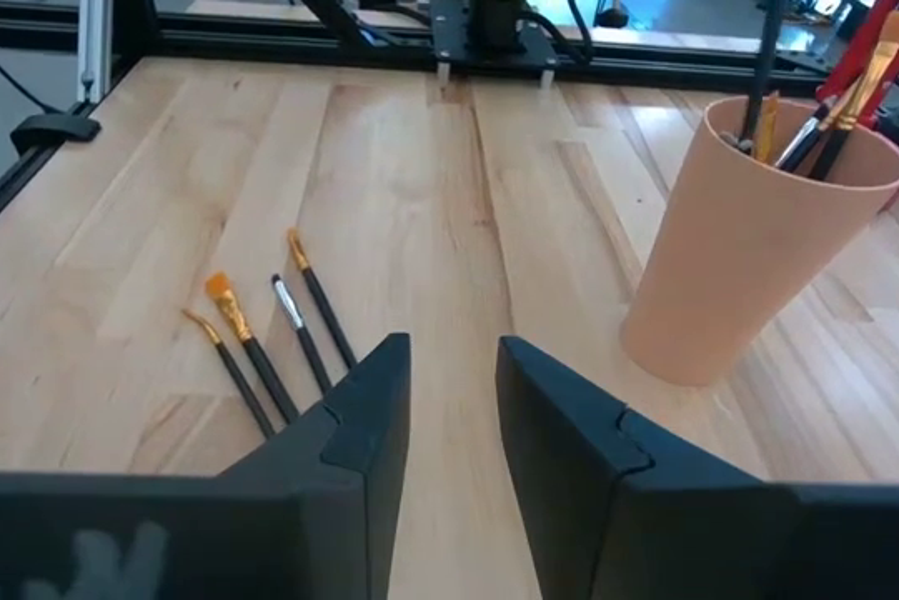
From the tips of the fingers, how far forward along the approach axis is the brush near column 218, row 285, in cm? around 20.0cm
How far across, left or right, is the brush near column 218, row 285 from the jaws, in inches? left: 4.8in
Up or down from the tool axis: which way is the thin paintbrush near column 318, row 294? down
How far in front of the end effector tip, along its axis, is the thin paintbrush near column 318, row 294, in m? around 0.200m
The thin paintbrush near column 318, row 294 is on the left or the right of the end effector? left
